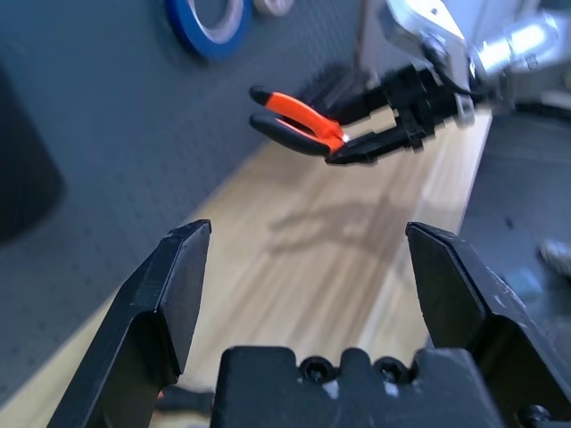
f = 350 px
how much farther is the spot at pixel (426,195) compared to the spot at pixel (305,263)
I need it in mm. A rough figure will do. Around 67 millimeters deeper.
camera to the spot at pixel (200,62) distance pls
I need it in mm. A rough figure will do. That's 356 millimeters.
I need to know if the spot at pixel (334,251) is closer than 300 millimeters to the camera. Answer yes or no. No.
Is the spot at pixel (295,256) further back in the scene than the spot at pixel (463,272)? Answer yes or no. Yes.
What's the distance from my viewpoint to the spot at pixel (225,142) (mm)? A rough figure will do. Depth: 440 millimeters.
Now find how far the spot at pixel (463,272) is from the spot at pixel (334,251). I need it in mm. A rough figure will do. Approximately 298 millimeters.
What distance separates the spot at pixel (200,62) from the spot at pixel (426,195) (mm)? A rough figure will do. It's about 309 millimeters.
